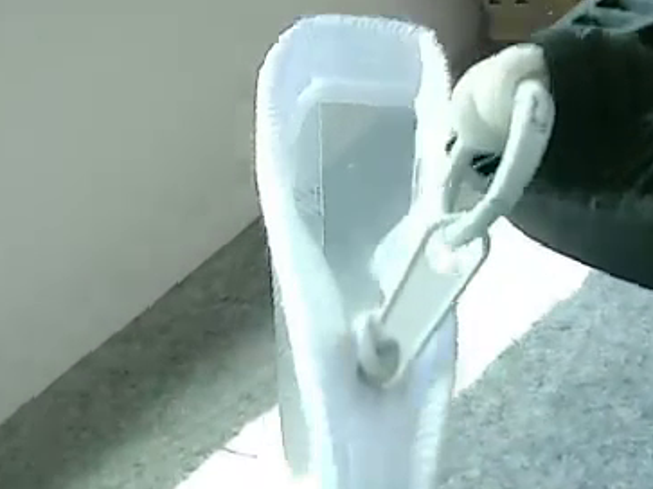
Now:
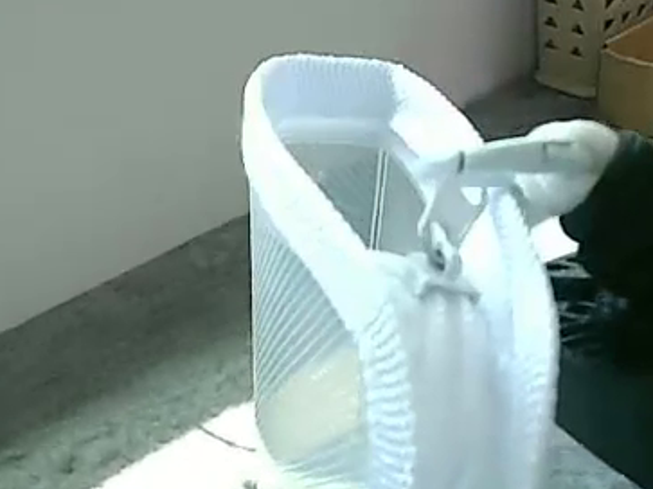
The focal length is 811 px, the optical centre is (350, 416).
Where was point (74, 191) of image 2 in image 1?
[67, 251]
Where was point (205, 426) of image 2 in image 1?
[228, 446]
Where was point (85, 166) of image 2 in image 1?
[71, 225]
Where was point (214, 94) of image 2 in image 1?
[180, 126]
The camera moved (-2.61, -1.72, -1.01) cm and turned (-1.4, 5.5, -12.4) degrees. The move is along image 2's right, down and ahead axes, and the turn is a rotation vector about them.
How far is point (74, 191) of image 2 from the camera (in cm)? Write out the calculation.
In image 1: (67, 251)
Lens distortion: small
With the camera's turn undone = (67, 251) rotated by (1.4, -5.5, 12.4) degrees = (22, 156)
Disparity in x = 22 - 74 = -52 px
Pixels from centre = 22 - 350 = -328 px
Depth = (focal length · move right - pixels from centre · move ahead) / disparity = (811 · (-2.61) - (-328) · (-1.01)) / (-52) = (-2116.71 - 331.28) / (-52) = -2447.99 / (-52) = 47.1 cm
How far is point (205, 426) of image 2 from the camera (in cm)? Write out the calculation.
In image 1: (228, 446)
Lens distortion: small
With the camera's turn undone = (228, 446) rotated by (1.4, -5.5, 12.4) degrees = (146, 391)
Disparity in x = 146 - 205 = -59 px
Pixels from centre = 146 - 350 = -204 px
Depth = (focal length · move right - pixels from centre · move ahead) / disparity = (811 · (-2.61) - (-204) · (-1.01)) / (-59) = (-2116.71 - 206.04) / (-59) = -2322.75 / (-59) = 39.4 cm
